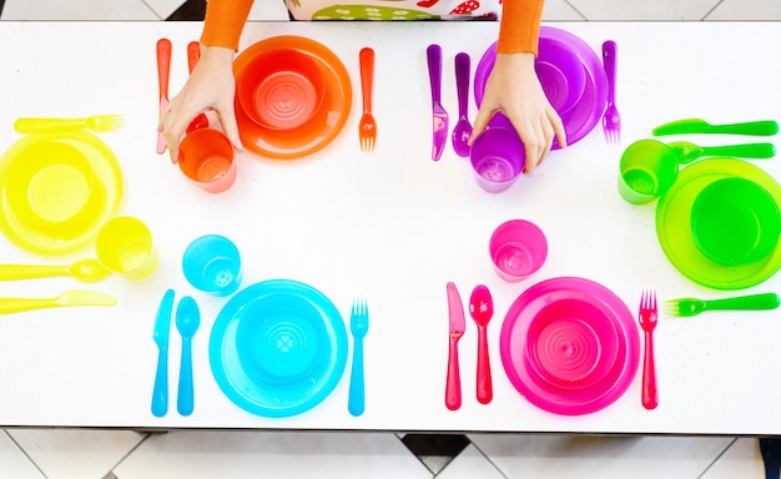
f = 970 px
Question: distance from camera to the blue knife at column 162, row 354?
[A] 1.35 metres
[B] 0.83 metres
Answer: [A]

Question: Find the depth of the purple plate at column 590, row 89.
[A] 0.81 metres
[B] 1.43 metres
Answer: [B]

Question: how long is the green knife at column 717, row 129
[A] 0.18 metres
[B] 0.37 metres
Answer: [A]

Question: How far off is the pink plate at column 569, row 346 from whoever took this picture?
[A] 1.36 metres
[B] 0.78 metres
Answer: [A]

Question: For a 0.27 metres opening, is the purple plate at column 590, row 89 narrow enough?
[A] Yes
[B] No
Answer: [A]

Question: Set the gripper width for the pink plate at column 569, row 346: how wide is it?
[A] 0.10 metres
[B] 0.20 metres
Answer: [B]

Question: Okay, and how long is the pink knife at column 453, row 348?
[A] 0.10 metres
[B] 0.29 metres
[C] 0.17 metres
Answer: [C]

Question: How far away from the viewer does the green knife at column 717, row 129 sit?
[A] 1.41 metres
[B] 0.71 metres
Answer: [A]

